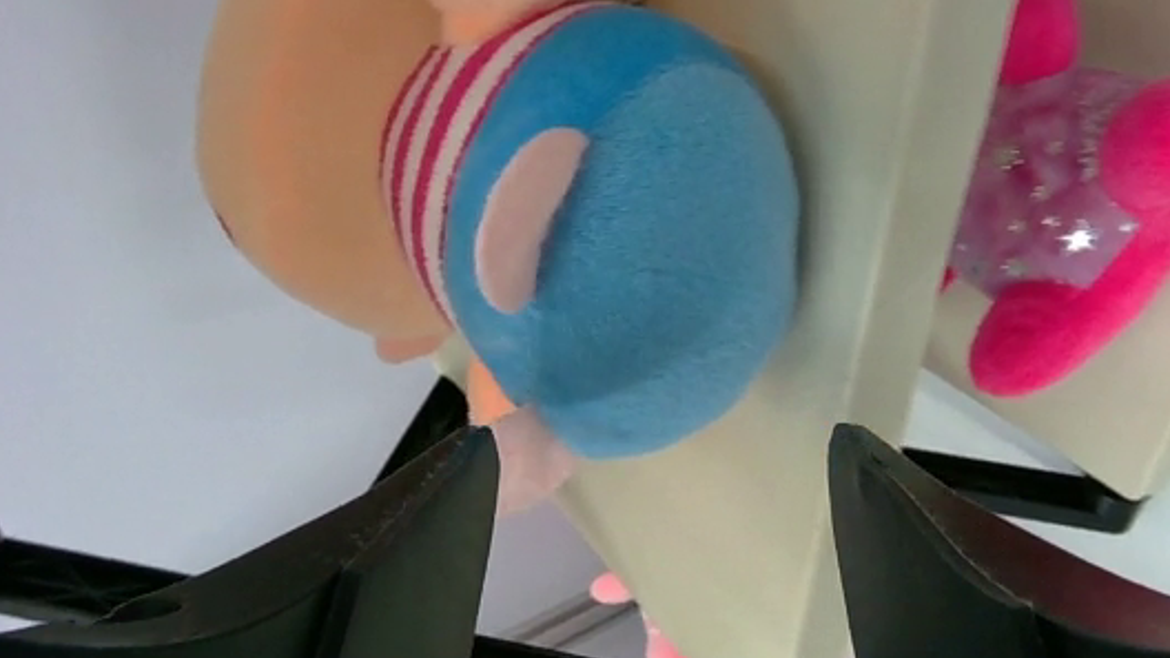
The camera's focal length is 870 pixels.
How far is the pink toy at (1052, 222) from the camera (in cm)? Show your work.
Actual size ≈ 11.1 cm
Opposite edges: (975, 378), (1126, 75)
Size in pixels = sqrt((1126 - 975)^2 + (378 - 75)^2) = 339 px
Depth = focal length * actual size / size in pixels = 870 * 11.1 / 339 = 28.5 cm
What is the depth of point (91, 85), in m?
0.41
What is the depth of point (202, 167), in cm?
19.8
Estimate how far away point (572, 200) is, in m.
0.15
